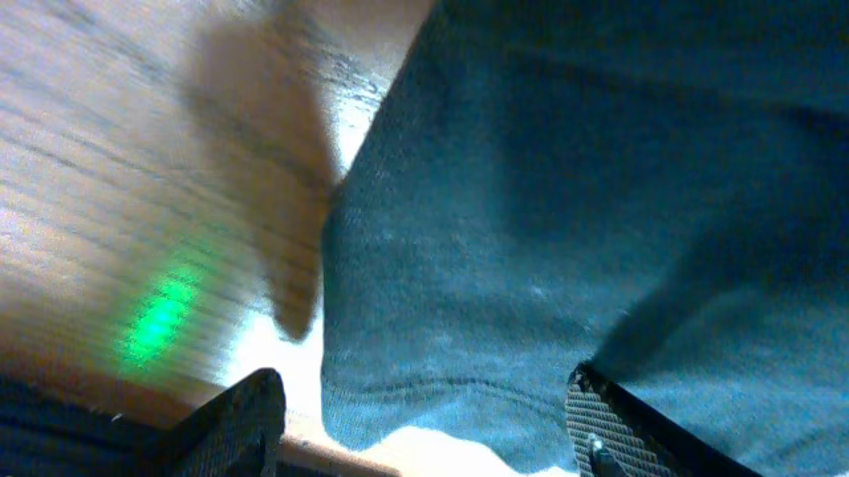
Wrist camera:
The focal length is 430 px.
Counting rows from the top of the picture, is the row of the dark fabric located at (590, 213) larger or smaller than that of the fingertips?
smaller
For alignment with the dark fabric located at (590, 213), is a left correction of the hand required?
no
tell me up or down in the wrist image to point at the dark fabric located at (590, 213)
up
